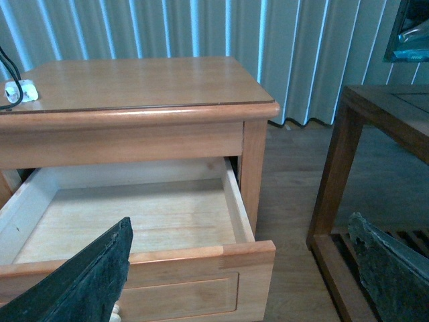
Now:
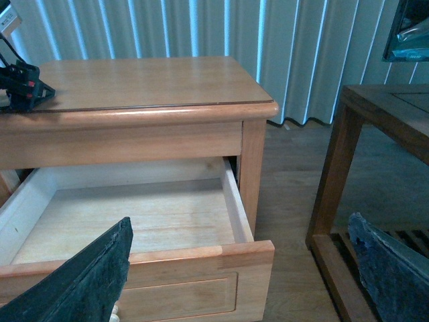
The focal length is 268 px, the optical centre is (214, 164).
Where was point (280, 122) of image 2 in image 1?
[281, 122]
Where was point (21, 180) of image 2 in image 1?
[22, 180]
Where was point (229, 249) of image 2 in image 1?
[230, 249]
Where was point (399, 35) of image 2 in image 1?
[401, 36]
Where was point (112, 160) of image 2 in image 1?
[114, 160]
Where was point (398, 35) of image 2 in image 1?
[399, 36]
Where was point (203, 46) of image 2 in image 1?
[204, 46]
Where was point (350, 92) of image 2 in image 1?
[351, 93]
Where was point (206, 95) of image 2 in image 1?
[208, 95]
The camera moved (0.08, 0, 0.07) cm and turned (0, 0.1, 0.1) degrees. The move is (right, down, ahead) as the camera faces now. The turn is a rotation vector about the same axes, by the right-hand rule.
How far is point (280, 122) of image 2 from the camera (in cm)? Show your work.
In image 1: (281, 122)
Lens distortion: small
Without the rotation = (281, 122) rotated by (0, -0.1, -0.1) degrees = (280, 122)
Parallax in x = 280 - 280 = 0 px, too small to triangulate
Depth ~ 143.0 cm
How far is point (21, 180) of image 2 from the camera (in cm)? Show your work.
In image 1: (22, 180)
Lens distortion: small
Without the rotation = (22, 180) rotated by (0, -0.1, -0.1) degrees = (21, 180)
Parallax in x = 21 - 21 = 0 px, too small to triangulate
Depth ~ 43.6 cm
